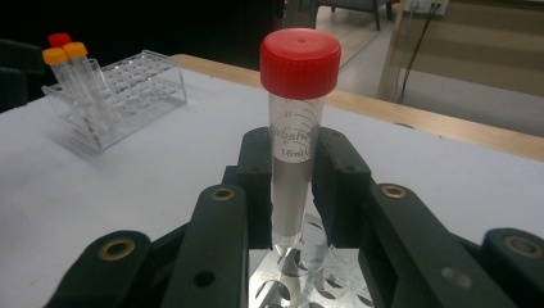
Q1. From the camera's point of view, does the red cap at (x=300, y=50) need to move closer or farther to get to the orange cap at (x=53, y=54)?
A1. Farther.

Q2. Which horizontal direction does the orange cap at (x=53, y=54) take toward the red cap at (x=300, y=50) in this image, right or left?
A2. Right.

Q3. Is the red cap at (x=300, y=50) wider than a width of 2 in?
A3. No.

